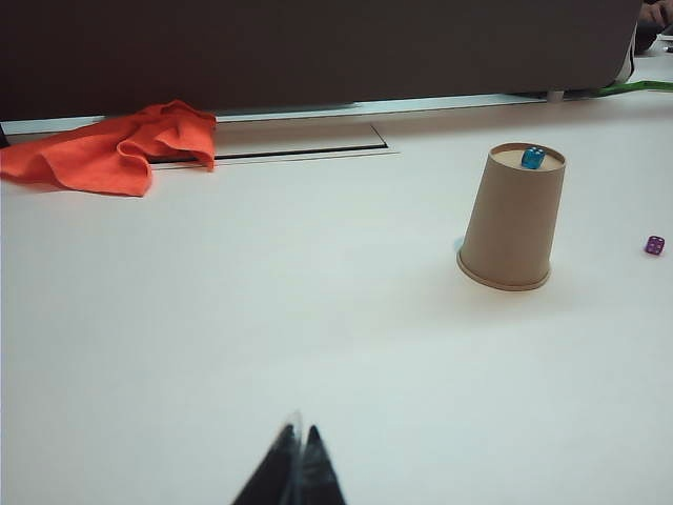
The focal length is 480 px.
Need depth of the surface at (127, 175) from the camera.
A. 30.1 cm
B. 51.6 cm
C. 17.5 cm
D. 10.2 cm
B. 51.6 cm

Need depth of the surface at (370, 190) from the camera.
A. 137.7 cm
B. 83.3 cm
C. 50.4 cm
C. 50.4 cm

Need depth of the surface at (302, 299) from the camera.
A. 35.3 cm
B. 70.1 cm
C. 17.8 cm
A. 35.3 cm

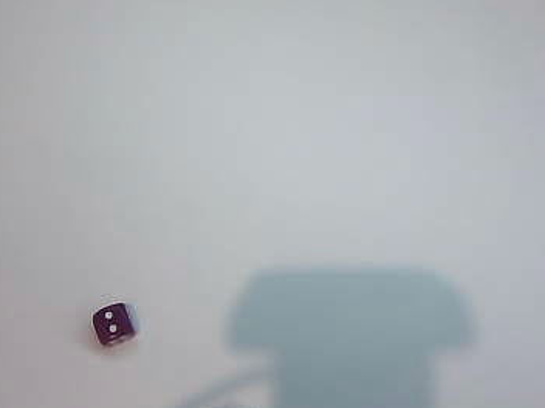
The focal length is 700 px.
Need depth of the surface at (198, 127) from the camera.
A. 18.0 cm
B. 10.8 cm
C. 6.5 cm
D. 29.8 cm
D. 29.8 cm

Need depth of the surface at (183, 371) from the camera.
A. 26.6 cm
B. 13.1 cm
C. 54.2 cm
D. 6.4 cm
A. 26.6 cm

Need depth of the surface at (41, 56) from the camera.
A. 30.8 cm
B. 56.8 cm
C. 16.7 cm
A. 30.8 cm

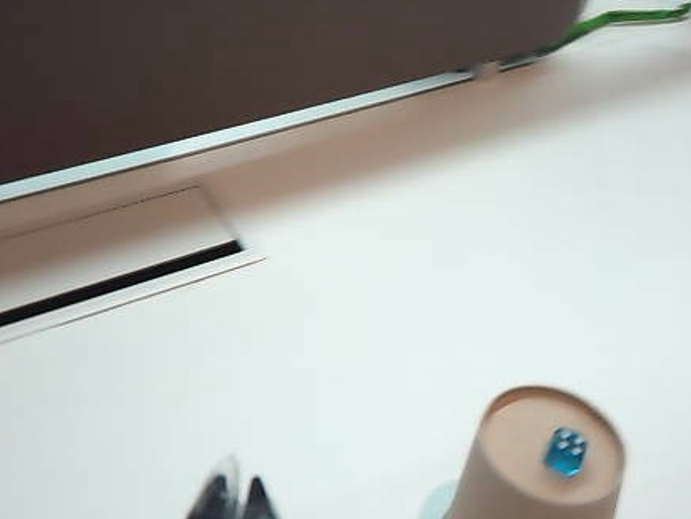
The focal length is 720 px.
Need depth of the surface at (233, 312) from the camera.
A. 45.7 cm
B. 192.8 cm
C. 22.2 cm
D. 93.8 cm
A. 45.7 cm

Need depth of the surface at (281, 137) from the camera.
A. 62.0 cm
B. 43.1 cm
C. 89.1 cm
A. 62.0 cm

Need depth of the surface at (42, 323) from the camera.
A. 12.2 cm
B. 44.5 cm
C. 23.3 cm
B. 44.5 cm

